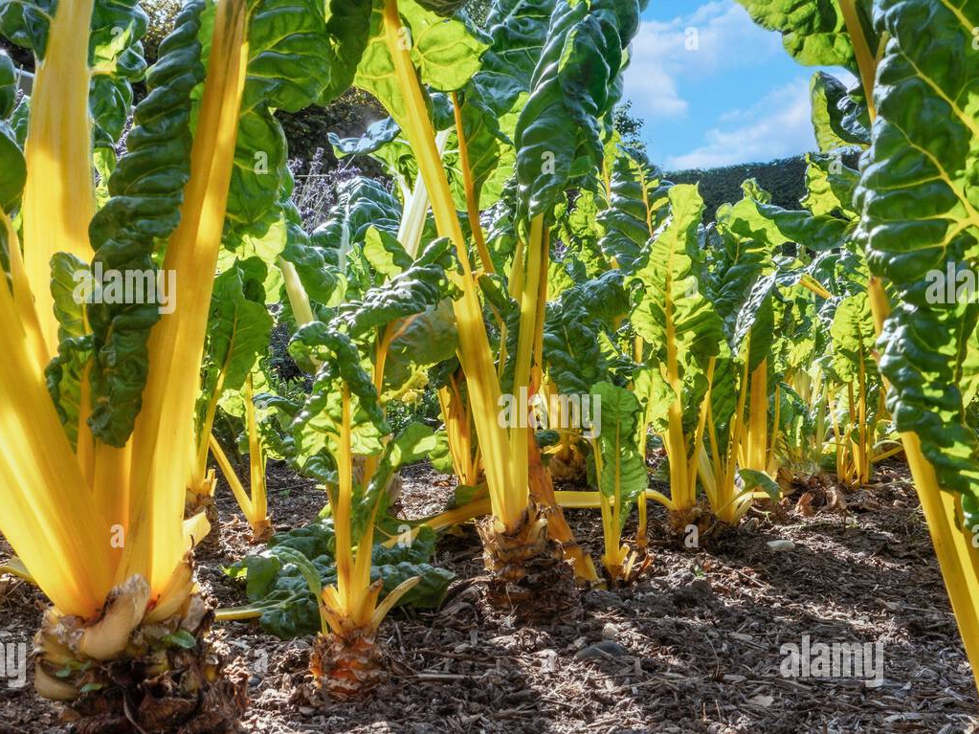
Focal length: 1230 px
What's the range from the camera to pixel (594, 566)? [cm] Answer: Pixel (594, 566) sits about 88.4 cm away.
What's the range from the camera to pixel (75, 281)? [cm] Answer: Pixel (75, 281) sits about 59.2 cm away.
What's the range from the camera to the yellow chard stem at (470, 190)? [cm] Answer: The yellow chard stem at (470, 190) sits about 82.5 cm away.
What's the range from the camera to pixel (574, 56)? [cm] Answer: Pixel (574, 56) sits about 74.3 cm away.
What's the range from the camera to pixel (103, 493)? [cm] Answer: Pixel (103, 493) sits about 59.2 cm away.
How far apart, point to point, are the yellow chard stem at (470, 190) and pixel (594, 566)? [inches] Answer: roughly 10.9 in
